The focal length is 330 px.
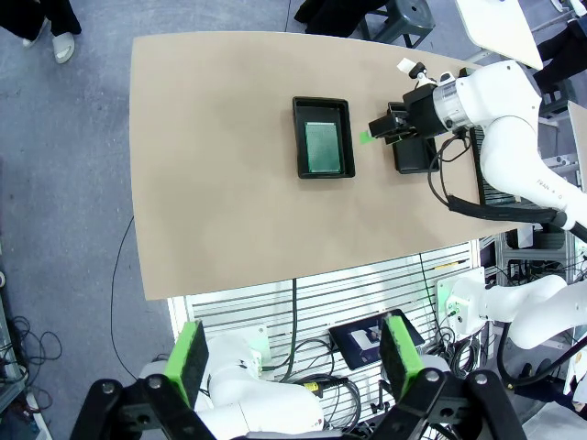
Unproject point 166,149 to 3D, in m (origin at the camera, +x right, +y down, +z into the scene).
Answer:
(-0.268, -0.156, 0.645)

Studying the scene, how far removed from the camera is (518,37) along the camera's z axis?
1.081m

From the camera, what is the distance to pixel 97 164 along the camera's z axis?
1.359 m

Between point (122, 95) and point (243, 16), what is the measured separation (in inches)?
31.46

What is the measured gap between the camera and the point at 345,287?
91.5 cm

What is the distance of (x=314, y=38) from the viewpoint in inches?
29.83

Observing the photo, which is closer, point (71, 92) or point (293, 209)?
point (293, 209)

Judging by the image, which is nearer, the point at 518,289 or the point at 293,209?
the point at 293,209

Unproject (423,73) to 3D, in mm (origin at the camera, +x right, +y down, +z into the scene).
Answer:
(242, -283, 544)

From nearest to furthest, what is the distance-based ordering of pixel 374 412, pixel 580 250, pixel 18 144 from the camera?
pixel 374 412, pixel 18 144, pixel 580 250

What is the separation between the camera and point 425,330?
100.8 centimetres

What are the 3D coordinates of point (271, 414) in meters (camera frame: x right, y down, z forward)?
(-0.036, 0.303, 0.464)

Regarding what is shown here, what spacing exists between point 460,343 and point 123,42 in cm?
206.9

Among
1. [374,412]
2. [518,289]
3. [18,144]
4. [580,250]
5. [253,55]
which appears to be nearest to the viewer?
[253,55]

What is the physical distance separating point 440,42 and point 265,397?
2580mm

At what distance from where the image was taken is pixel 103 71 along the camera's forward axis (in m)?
1.350

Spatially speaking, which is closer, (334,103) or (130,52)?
(334,103)

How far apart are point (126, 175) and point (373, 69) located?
1185 mm

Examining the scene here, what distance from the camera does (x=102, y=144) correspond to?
1.364 meters

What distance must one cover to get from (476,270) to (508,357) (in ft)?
6.334

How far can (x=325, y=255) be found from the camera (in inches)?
29.57

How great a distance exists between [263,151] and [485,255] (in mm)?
2085

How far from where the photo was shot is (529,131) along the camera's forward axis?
406 millimetres
